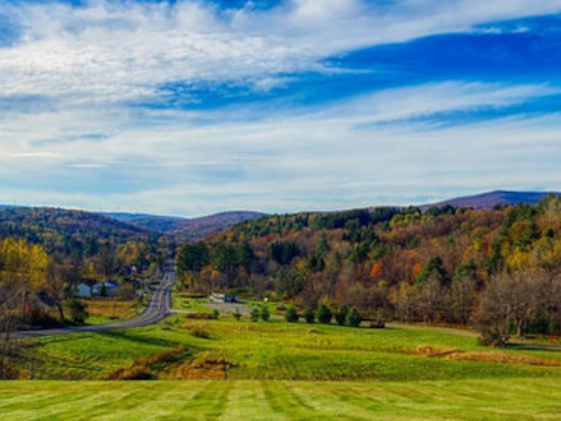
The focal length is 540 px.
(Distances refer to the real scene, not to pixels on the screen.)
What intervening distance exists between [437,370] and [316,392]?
21.7m

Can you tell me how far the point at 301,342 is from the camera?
70.5 meters

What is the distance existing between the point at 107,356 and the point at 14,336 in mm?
15231

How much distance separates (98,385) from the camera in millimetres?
28817

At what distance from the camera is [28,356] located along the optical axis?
49.9 metres

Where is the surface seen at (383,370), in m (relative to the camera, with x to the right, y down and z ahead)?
(8.04, 12.93, 45.24)

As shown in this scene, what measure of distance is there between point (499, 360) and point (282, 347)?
21633 millimetres

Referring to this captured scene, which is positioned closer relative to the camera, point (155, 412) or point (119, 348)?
point (155, 412)

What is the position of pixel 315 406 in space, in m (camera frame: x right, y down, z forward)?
(1.21, 7.51, 21.06)

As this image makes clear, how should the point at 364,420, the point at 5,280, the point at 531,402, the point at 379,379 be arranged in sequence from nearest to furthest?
1. the point at 364,420
2. the point at 531,402
3. the point at 379,379
4. the point at 5,280

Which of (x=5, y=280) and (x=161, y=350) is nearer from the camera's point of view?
(x=161, y=350)

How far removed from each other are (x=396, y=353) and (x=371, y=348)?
6.70m

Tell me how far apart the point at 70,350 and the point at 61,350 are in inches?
37.3

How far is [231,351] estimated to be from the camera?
5794 cm

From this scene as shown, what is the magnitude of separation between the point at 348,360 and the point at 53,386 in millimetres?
29972

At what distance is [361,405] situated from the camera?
70.8ft

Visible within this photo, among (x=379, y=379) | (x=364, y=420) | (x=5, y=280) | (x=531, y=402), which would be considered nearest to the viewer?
(x=364, y=420)

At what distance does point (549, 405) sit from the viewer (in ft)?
67.5

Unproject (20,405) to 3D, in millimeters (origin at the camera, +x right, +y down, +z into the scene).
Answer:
(-9551, 7174, 18763)

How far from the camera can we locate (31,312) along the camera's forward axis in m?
75.7

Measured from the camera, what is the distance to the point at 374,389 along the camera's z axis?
96.1 feet

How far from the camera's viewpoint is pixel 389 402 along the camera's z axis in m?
23.2

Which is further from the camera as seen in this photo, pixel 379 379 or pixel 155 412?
pixel 379 379
